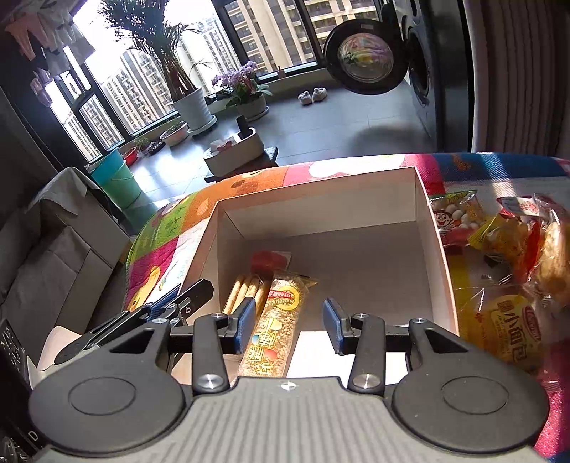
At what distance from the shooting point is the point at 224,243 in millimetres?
272

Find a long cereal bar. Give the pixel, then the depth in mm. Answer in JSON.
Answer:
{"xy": [278, 324], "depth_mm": 209}

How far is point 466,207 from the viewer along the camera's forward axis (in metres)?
0.214

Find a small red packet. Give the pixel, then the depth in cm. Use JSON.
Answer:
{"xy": [269, 258], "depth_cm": 26.6}

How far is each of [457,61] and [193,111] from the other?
87.29 inches

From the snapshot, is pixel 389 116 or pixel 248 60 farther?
pixel 248 60

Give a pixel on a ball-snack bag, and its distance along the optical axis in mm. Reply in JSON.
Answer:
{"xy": [454, 213], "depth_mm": 218}

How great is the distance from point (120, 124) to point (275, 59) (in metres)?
2.331

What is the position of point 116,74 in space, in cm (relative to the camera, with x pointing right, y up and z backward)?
(-214.0, 205.9, -229.1)

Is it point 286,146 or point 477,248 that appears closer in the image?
point 477,248

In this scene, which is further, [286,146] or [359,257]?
[286,146]

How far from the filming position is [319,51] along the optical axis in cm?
195.6

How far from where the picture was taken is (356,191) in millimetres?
233

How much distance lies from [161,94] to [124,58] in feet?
2.402

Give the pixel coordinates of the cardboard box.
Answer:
[420,199]

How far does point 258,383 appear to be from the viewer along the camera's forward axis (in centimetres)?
5.7

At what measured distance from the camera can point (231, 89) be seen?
221.7 cm

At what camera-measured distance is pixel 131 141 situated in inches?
113.67

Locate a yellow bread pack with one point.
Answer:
(513,327)

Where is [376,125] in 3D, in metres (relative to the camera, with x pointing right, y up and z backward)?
(0.523, 0.697, -1.444)

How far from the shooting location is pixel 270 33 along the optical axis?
6.185 feet

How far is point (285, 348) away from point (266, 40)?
262.1 cm
